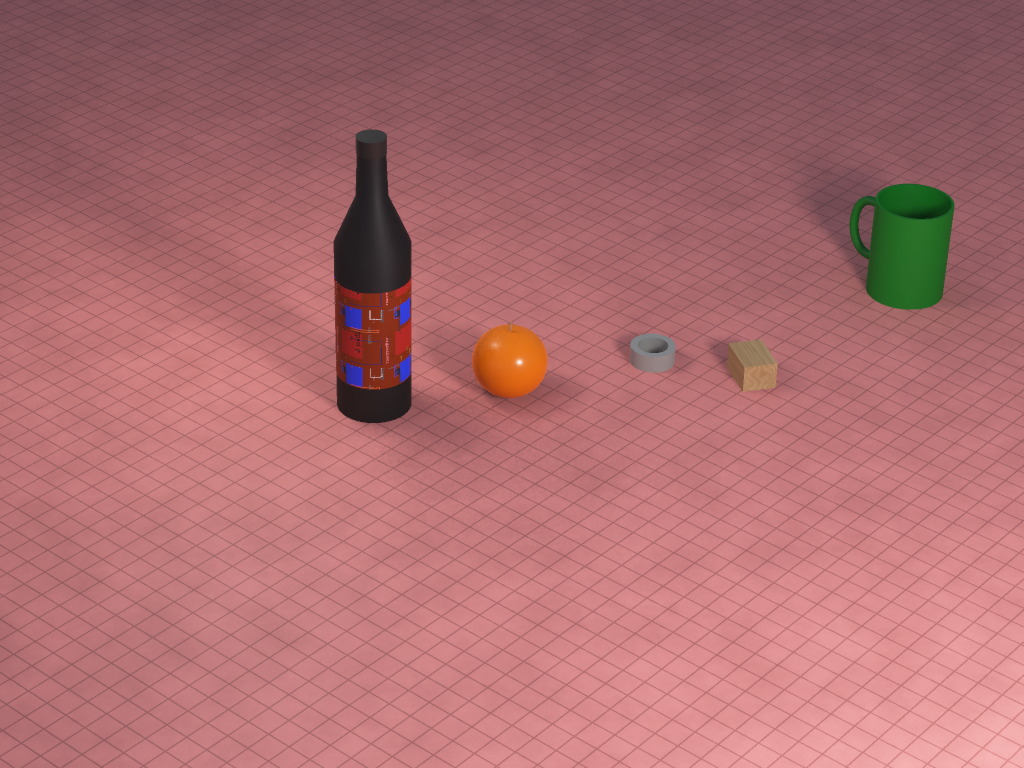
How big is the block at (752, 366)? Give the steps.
Actual size ≈ 5.3 cm
Edges: (749, 341), (755, 389)
Size in the image = sqrt((755 - 749)^2 + (389 - 341)^2) = 48 px
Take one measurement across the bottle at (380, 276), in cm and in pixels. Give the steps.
Actual size ≈ 7.4 cm
Edges: (334, 276), (410, 276)
Size in the image = 410 - 334 = 76 px
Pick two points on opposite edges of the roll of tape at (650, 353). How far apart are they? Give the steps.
Actual size ≈ 4.6 cm
Edges: (630, 353), (674, 353)
Size in the image = 674 - 630 = 44 px
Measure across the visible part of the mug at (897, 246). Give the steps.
Actual size ≈ 13.7 cm
Edges: (889, 306), (906, 184)
Size in the image = sqrt((906 - 889)^2 + (306 - 184)^2) = 123 px
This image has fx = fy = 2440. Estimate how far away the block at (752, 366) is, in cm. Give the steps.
Distance from the camera = focal length * actual size / size in the image = 2440 * 5.3 / 48 = 269.4 cm
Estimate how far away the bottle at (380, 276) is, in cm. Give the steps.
Distance from the camera = focal length * actual size / size in the image = 2440 * 7.4 / 76 = 237.6 cm
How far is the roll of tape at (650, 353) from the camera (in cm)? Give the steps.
Distance from the camera = focal length * actual size / size in the image = 2440 * 4.6 / 44 = 255.1 cm
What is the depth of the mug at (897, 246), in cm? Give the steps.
Distance from the camera = focal length * actual size / size in the image = 2440 * 13.7 / 123 = 271.8 cm
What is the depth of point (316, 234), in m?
2.78
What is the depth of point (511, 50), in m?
3.22
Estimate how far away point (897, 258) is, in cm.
263.5
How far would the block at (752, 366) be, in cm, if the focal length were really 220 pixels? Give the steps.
Distance from the camera = focal length * actual size / size in the image = 220 * 5.3 / 48 = 24.3 cm
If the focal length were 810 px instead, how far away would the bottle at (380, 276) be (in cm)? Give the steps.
Distance from the camera = focal length * actual size / size in the image = 810 * 7.4 / 76 = 78.9 cm
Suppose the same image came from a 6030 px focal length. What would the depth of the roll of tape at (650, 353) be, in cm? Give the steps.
Distance from the camera = focal length * actual size / size in the image = 6030 * 4.6 / 44 = 630.4 cm
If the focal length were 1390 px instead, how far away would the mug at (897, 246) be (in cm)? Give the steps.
Distance from the camera = focal length * actual size / size in the image = 1390 * 13.7 / 123 = 154.8 cm
